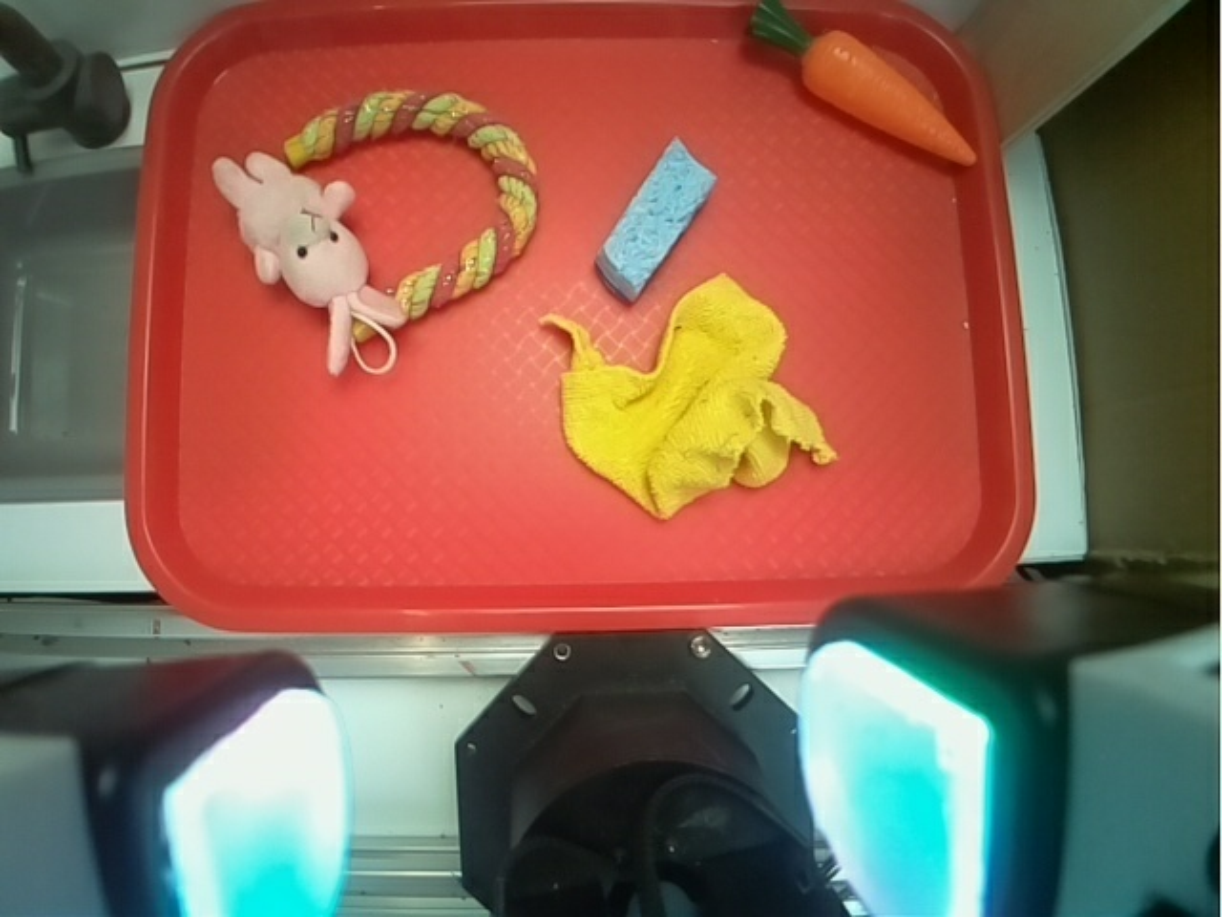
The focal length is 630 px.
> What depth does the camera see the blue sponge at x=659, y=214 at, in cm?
27 cm
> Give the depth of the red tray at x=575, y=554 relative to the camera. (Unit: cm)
28 cm
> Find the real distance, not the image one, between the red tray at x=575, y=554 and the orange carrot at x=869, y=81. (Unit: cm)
26 cm
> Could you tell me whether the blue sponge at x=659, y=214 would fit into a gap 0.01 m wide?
no
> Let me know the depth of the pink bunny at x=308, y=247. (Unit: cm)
25 cm
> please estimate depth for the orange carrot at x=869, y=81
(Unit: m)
0.28 m
